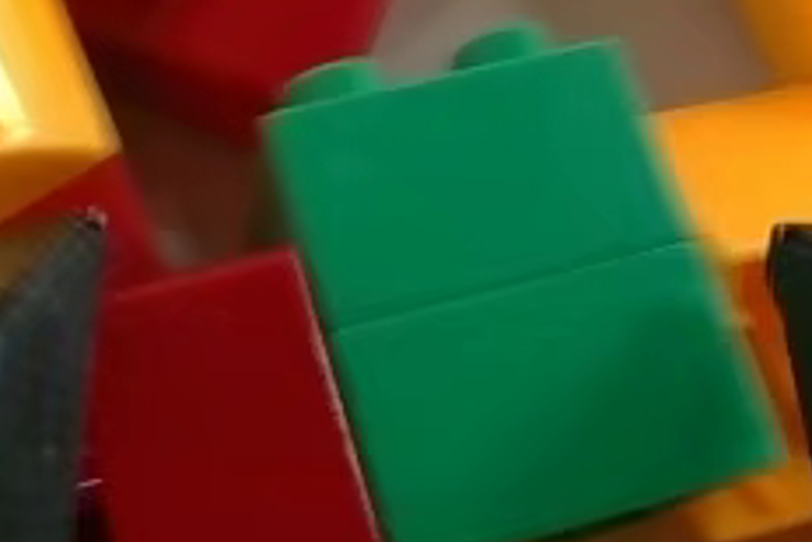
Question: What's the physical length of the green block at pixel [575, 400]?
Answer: 0.031 metres.

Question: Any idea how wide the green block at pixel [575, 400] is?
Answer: 0.018 metres.

